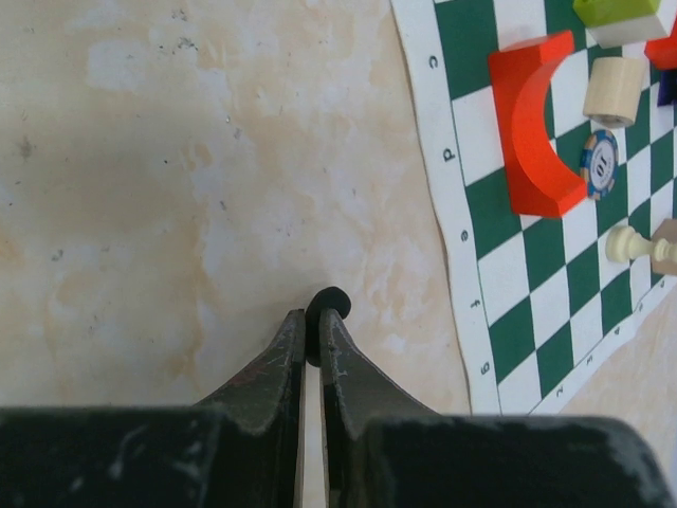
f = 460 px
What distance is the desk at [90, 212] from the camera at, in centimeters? 11.9 cm
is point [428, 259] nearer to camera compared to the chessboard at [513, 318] yep
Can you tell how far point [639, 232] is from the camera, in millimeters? 319 mm
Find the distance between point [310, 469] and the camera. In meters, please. 0.178 m
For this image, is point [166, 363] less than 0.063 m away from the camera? nope
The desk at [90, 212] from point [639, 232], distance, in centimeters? 33.9 cm
